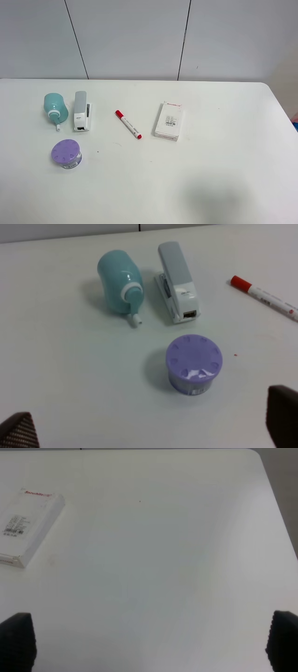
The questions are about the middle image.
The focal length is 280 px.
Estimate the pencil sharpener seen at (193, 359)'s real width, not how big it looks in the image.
~6.9 cm
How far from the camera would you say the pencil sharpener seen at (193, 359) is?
~36.4 cm
